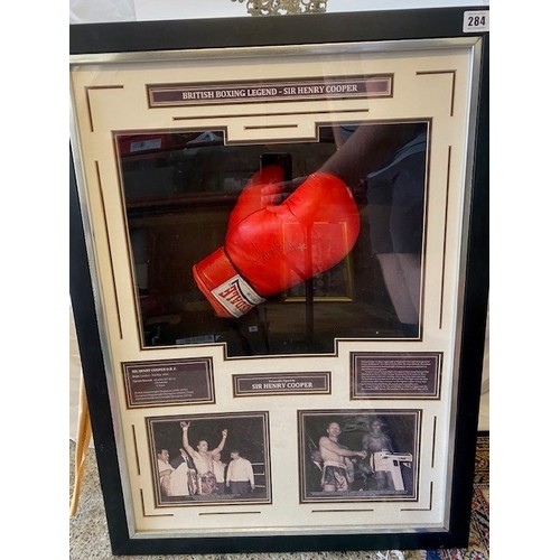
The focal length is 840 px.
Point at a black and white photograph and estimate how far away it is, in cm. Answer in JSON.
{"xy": [211, 459], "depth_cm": 144.8}
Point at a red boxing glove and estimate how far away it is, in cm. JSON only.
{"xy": [278, 243], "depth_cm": 133.7}
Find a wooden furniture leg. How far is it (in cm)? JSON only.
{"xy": [81, 446], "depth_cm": 152.3}
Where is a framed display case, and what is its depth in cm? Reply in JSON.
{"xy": [285, 276], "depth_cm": 135.2}
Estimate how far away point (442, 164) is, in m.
1.293
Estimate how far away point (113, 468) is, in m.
1.431
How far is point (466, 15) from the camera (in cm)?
122.1
